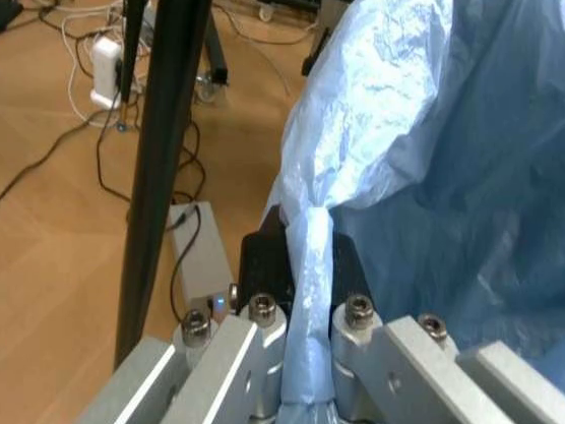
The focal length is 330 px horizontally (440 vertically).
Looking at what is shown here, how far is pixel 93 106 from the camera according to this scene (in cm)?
112.1

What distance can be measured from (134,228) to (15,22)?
4.259 ft

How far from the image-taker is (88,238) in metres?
0.859

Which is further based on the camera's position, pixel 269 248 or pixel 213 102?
pixel 213 102

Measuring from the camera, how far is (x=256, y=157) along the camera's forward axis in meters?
1.300

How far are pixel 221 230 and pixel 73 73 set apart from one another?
0.724 metres

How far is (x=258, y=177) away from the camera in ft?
4.071

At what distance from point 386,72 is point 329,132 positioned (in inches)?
1.17

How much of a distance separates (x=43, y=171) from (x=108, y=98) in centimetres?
30.4

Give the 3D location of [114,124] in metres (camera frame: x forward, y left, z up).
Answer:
(1.112, 0.580, 0.226)

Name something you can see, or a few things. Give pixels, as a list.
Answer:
- bag [311,284]

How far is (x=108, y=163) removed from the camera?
3.339ft

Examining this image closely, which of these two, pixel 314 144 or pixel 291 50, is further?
pixel 291 50

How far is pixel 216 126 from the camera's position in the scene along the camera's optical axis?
1313 mm

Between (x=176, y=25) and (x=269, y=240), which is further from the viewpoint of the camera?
(x=176, y=25)

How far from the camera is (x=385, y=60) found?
0.115 m

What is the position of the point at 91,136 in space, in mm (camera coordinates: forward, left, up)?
(1050, 624, 185)

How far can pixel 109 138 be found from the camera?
1.071 metres
